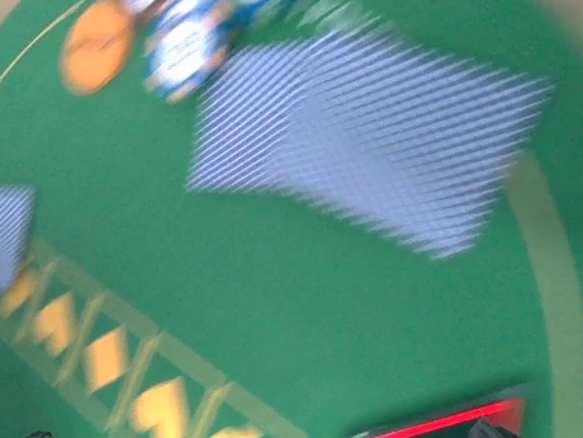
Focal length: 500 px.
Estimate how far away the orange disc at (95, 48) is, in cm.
28.9
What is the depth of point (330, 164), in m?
0.198
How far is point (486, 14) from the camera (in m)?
0.174
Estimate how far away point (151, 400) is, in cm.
23.9
